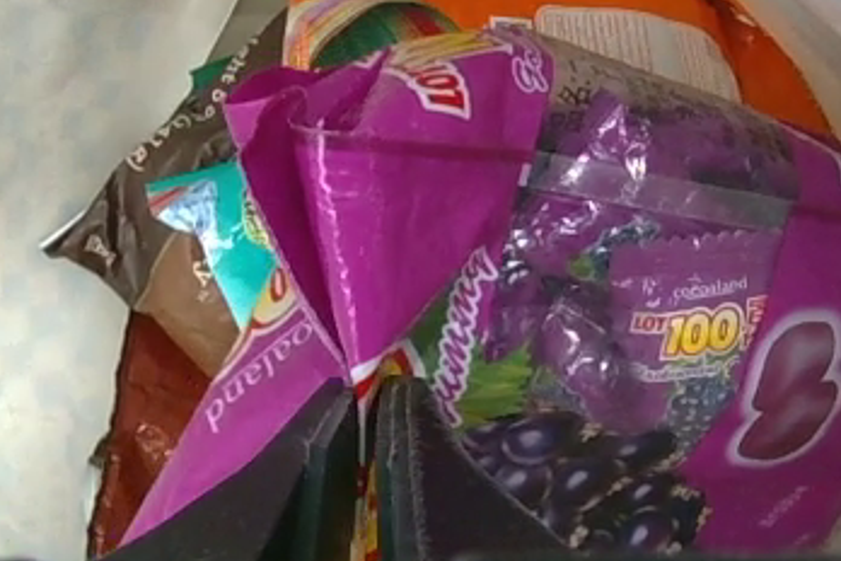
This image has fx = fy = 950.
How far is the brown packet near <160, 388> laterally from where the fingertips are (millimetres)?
79 mm to the left
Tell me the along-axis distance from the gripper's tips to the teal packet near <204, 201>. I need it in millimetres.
approx. 127 mm
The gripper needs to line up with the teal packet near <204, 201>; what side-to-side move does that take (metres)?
0.057 m to the left
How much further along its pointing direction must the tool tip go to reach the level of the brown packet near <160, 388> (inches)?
approx. 3.9 in
